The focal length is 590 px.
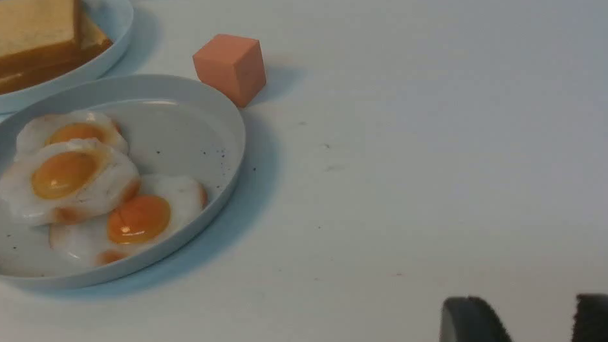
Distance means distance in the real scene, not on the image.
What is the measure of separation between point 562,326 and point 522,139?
136 mm

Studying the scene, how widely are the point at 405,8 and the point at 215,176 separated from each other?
249 mm

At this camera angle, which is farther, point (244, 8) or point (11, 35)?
point (244, 8)

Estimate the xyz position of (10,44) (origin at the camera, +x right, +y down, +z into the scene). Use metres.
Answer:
(-0.234, -0.101, 0.472)

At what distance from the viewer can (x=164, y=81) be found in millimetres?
433

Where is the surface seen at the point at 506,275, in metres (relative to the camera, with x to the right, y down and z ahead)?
(0.099, 0.051, 0.287)

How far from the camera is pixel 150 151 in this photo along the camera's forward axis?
15.66 inches

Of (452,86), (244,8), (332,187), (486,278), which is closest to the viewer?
(486,278)

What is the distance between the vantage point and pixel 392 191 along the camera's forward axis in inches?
13.54

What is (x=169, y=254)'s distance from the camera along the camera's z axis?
1.054 feet

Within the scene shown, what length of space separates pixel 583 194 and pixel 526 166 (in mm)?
36

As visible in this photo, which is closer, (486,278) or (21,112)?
(486,278)

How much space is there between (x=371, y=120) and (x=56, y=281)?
0.220 metres

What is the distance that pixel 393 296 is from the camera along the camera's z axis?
0.287 metres

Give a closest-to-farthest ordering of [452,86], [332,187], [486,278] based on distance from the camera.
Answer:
[486,278] < [332,187] < [452,86]

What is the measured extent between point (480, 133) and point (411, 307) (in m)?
0.142

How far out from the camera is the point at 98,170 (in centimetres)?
35.9

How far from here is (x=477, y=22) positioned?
0.479m

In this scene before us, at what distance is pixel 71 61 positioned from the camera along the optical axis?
47.6 cm

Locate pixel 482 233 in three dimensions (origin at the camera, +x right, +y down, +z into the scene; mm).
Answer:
(94, 33, 310)

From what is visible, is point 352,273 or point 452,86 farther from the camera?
point 452,86

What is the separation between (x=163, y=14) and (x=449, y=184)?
1.155 feet

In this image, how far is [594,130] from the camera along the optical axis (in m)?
0.360
